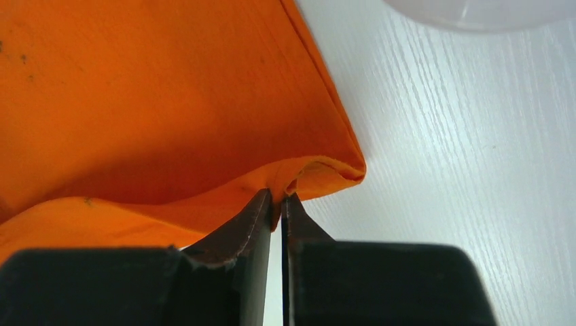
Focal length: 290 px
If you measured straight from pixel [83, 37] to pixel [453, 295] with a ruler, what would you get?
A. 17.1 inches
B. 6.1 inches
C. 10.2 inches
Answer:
C. 10.2 inches
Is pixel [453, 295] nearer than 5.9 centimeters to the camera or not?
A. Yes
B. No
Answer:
A. Yes
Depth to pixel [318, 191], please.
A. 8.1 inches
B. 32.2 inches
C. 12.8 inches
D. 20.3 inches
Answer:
A. 8.1 inches
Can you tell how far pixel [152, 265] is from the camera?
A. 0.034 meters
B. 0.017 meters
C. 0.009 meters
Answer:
A. 0.034 meters
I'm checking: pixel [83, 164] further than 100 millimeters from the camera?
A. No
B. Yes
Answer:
B. Yes
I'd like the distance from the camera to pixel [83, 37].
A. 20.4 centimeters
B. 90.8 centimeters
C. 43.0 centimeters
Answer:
A. 20.4 centimeters
